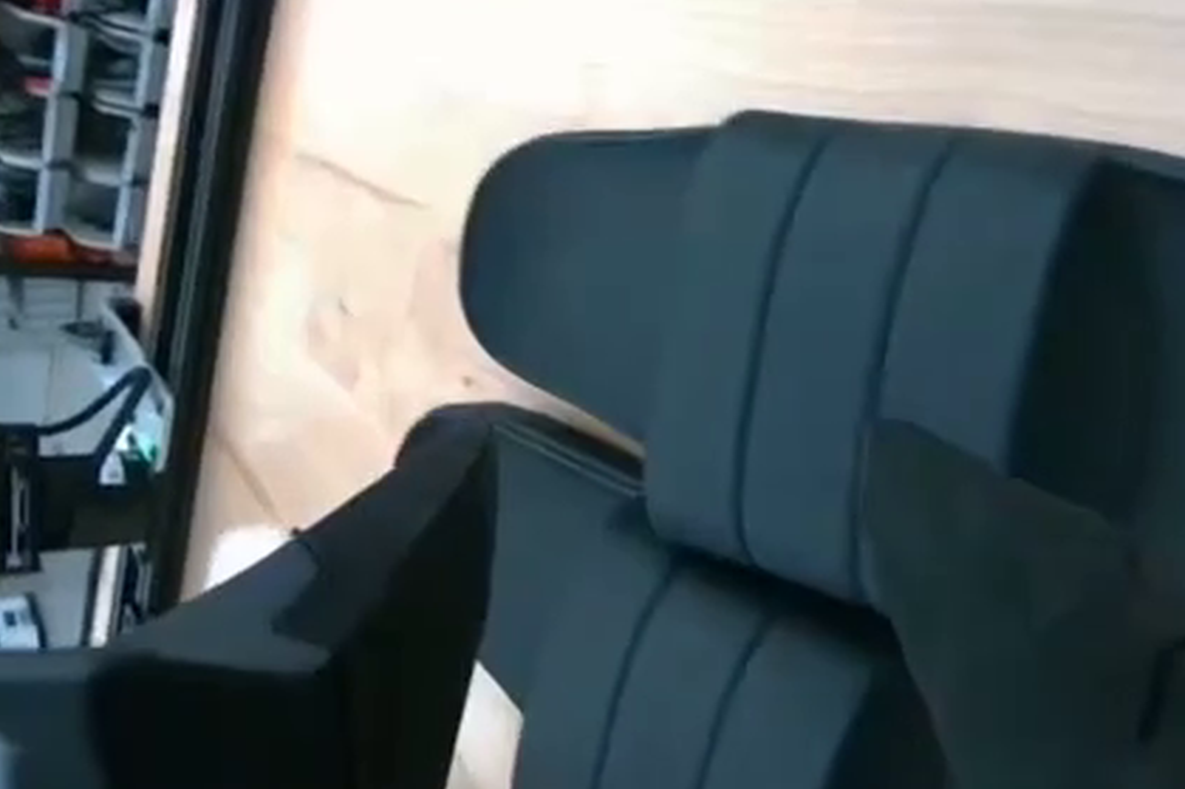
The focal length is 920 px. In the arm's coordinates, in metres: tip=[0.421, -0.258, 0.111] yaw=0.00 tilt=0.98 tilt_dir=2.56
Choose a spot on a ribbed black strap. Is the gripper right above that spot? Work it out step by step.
Ribbed black strap: at (872, 236)
Going straight down, the gripper lands at: (1100, 440)
Error right in the picture ≈ -0.012 m
Error up in the picture ≈ 0.036 m
Picture right, in the arm's axes = (cos(yaw), sin(yaw)) = (cos(0.00), sin(0.00)) = (1.000, 0.000)
Picture up, in the arm's axes = (-sin(yaw), cos(yaw)) = (0.000, 1.000)
Move = error right × picture right + error up × picture up = -0.012 × (1.000, 0.000) + 0.036 × (0.000, 1.000) = (-0.012, 0.036) m
Goal = tip + move = (0.421, -0.258) + (-0.012, 0.036) = (0.409, -0.222) m
Length of the move = √((-0.012)² + 0.036²) = 0.038 m
Lined up (within 0.02 m)? 0.038 ≥ 0.02, so no
